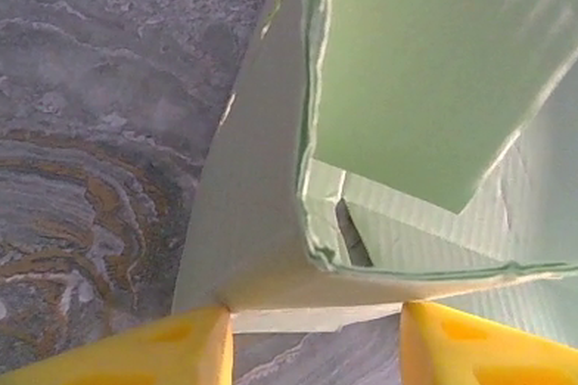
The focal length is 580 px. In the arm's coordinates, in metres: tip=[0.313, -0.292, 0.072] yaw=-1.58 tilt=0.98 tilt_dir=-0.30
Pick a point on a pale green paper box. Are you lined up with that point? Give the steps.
Pale green paper box: pixel (423, 139)
Going straight down, the gripper lands at: (223, 362)
Error right in the image ≈ 0.010 m
Error up in the image ≈ 0.027 m
Image right, in the arm's axes = (cos(yaw), sin(yaw)) = (cos(-1.58), sin(-1.58)) = (-0.009, -1.000)
Image up, in the arm's axes = (-sin(yaw), cos(yaw)) = (1.000, -0.009)
Move = error right * image right + error up * image up = 0.010 * (-0.009, -1.000) + 0.027 * (1.000, -0.009) = (0.027, -0.010) m
Goal = tip + move = (0.313, -0.292) + (0.027, -0.010) = (0.340, -0.302) m
Distance to move = sqrt(0.027^2 + (-0.010)^2) = 0.029 m
Lined up (within 0.02 m)? 0.029 >= 0.02, so no
